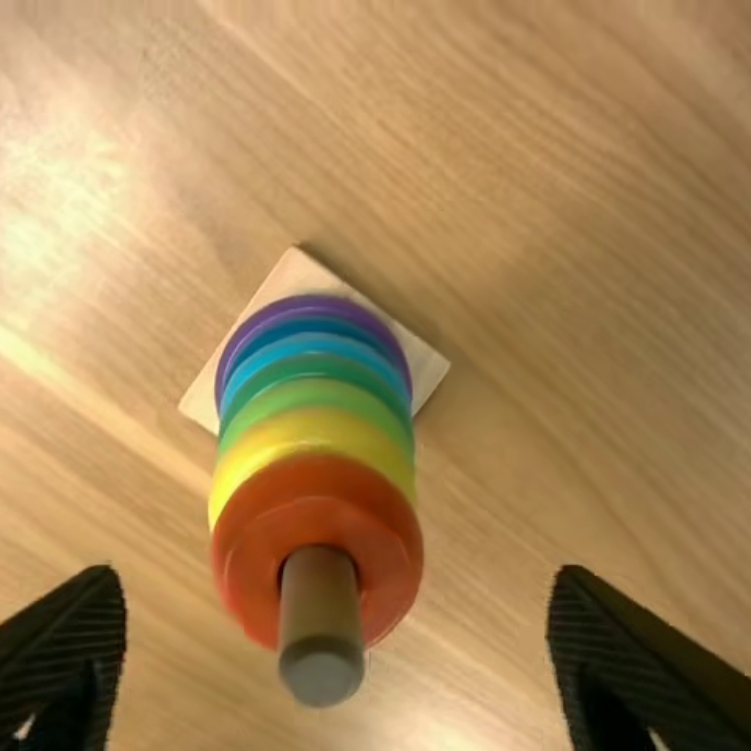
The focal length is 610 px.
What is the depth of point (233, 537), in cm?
12.3
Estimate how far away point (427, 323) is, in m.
0.268
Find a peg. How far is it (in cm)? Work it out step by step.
Location: (318, 603)
Endpoints: (279, 626), (360, 626)
Size in the image = 360 − 279 = 81 px
Actual size ≈ 1.3 cm
Depth = focal length × actual size ÷ size in the image = 610 × 1.3 ÷ 81 = 9.8 cm
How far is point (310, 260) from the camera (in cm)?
24.0
